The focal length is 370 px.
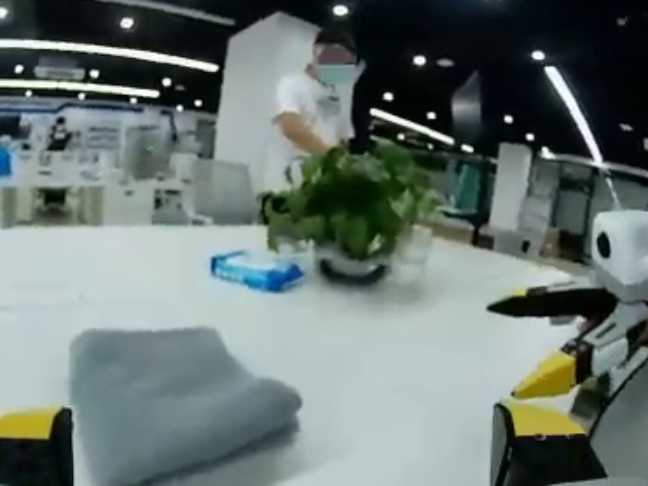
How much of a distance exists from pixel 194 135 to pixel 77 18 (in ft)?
8.984

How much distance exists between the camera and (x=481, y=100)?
1711 millimetres

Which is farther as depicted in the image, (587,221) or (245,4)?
(587,221)

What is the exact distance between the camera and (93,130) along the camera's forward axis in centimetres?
477.5

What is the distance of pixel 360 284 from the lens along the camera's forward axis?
79.9 cm

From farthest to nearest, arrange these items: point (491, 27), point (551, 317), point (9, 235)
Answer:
point (491, 27) → point (9, 235) → point (551, 317)

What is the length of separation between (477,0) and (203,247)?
11.411 feet

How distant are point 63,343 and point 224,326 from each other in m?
0.228

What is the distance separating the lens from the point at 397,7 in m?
3.179

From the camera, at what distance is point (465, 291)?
921mm

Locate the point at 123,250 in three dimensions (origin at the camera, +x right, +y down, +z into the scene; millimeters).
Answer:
(-477, 17, 792)

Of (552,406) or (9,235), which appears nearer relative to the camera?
(552,406)

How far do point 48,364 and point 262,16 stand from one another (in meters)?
4.162

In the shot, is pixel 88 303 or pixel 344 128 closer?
pixel 88 303

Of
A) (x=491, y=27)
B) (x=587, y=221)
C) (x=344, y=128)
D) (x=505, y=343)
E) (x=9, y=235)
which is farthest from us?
(x=587, y=221)

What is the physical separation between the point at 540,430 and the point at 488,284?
1.048 m

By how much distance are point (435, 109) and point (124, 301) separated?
591.5cm

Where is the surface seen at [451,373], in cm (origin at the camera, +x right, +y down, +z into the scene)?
(17.9, 17.4, 46.5)

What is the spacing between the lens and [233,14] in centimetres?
345.9

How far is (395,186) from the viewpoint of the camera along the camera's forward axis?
753 millimetres

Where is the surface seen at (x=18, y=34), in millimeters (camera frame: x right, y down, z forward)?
(-3814, -2809, 2965)

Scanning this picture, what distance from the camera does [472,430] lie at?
0.337m

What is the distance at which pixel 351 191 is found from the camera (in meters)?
0.746
